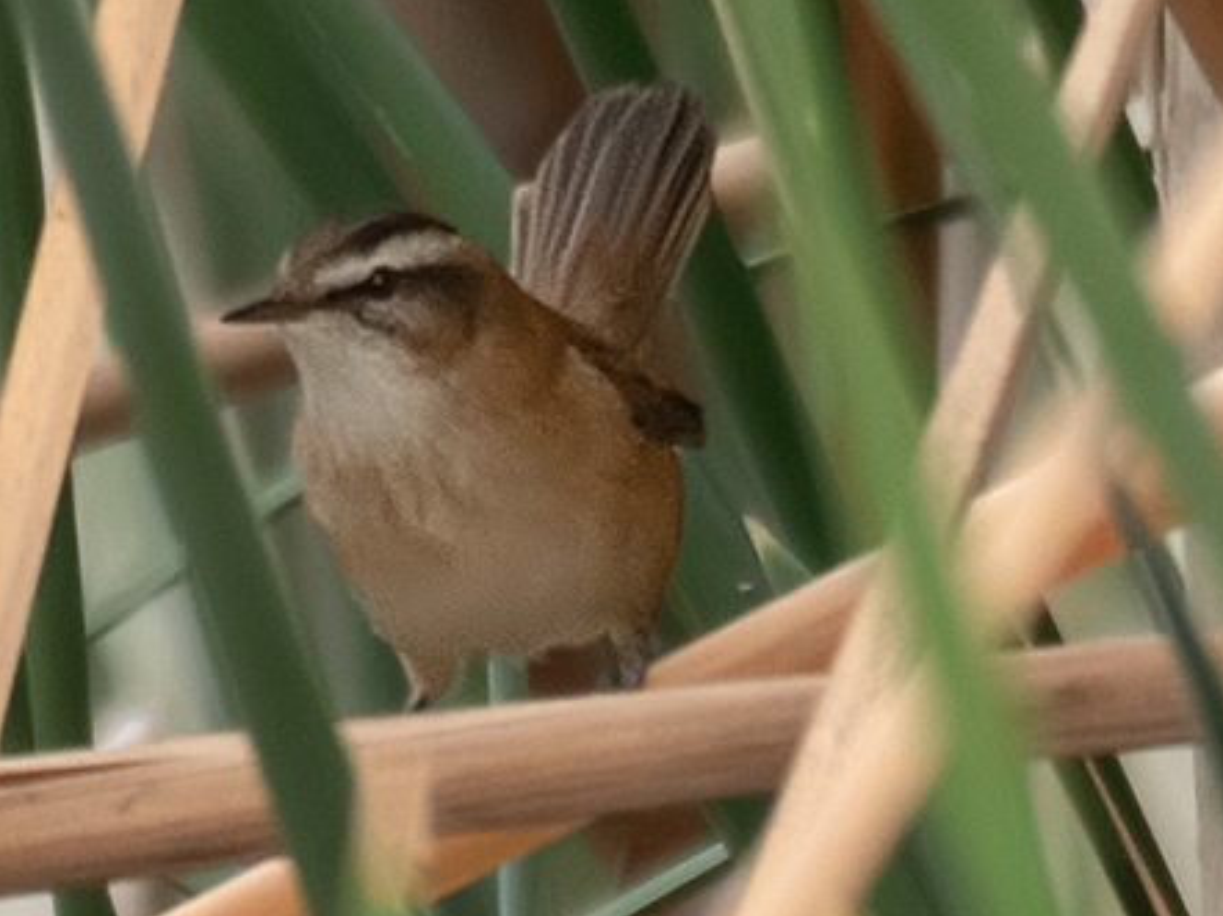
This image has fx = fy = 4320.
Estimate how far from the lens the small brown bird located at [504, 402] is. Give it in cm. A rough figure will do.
Roughly 72 cm.
